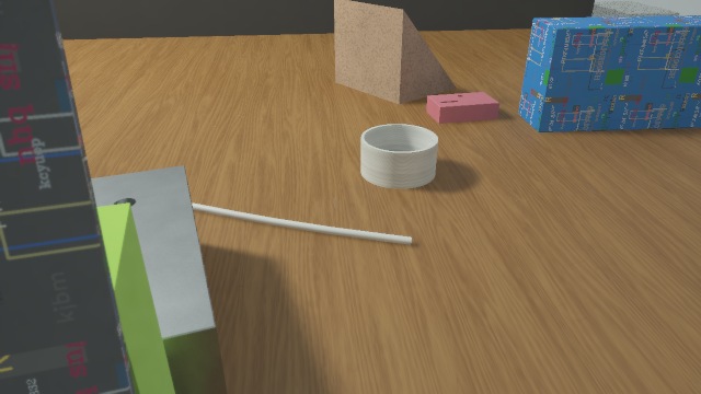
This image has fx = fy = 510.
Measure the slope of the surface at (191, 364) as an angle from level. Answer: approximately 90°
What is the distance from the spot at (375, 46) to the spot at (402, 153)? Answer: approximately 25.6 cm
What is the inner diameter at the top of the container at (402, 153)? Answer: approximately 6.1 cm
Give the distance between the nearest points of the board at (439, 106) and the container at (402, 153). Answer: approximately 10.0 cm
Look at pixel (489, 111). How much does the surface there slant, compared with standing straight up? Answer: approximately 0°
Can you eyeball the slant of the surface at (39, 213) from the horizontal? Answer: approximately 76°
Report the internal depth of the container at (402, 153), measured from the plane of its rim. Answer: approximately 2.5 cm
